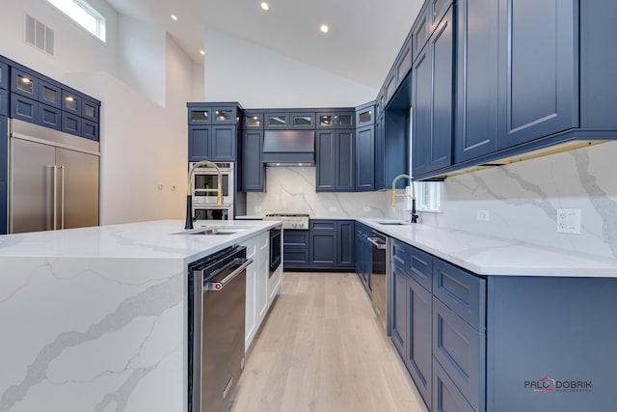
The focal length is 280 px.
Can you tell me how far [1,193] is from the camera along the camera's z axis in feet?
9.90

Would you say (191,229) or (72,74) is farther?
(72,74)

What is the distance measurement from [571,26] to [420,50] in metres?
1.50

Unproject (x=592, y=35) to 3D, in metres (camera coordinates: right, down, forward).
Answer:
(0.91, -0.55, 0.90)

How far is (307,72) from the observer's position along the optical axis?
523cm

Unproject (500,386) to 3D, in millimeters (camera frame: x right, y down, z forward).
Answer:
(640, 600, 933)

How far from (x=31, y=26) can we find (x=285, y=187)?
433 centimetres

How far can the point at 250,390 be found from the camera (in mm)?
1707

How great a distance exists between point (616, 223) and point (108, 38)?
7.71 metres

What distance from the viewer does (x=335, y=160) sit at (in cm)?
481

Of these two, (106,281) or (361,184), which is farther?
(361,184)

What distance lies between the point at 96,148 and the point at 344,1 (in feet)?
13.3

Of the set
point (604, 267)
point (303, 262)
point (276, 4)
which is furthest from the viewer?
point (303, 262)

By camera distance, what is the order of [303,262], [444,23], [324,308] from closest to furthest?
[444,23] → [324,308] → [303,262]

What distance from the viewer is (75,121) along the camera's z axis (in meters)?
3.90

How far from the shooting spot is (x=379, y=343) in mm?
2283

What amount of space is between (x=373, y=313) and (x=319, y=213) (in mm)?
2496

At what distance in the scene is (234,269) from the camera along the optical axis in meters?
1.48

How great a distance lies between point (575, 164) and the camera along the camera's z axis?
1.23m

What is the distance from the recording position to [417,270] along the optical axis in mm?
1602

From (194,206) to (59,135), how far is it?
1.93 m

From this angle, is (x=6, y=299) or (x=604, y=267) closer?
(x=604, y=267)

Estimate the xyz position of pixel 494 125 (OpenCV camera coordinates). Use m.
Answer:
(0.89, -0.38, 1.34)
